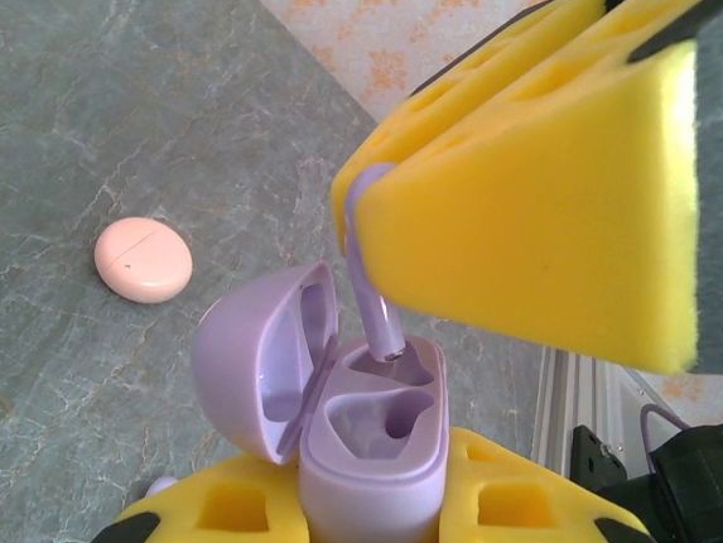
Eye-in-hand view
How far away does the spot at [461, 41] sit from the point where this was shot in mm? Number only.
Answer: 569
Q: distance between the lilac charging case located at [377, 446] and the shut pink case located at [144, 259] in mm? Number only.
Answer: 220
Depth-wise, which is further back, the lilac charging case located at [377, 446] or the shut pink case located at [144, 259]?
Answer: shut pink case
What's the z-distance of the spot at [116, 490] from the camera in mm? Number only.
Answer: 209
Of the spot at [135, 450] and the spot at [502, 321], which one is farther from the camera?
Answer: spot at [135, 450]
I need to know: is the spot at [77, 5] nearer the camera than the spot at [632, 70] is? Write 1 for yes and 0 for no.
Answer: 0
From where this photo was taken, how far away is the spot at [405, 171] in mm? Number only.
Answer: 61
